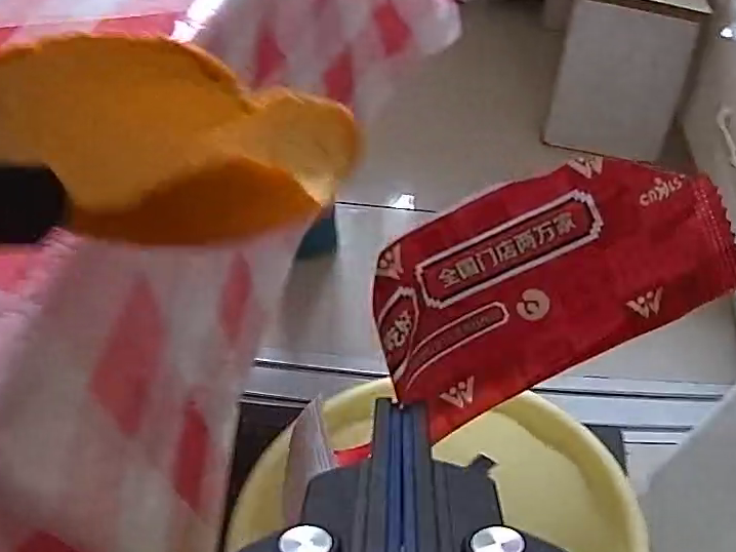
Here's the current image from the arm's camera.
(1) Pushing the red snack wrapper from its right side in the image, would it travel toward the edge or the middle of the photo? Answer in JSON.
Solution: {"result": "the middle"}
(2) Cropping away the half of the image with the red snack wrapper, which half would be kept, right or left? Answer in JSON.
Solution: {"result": "left"}
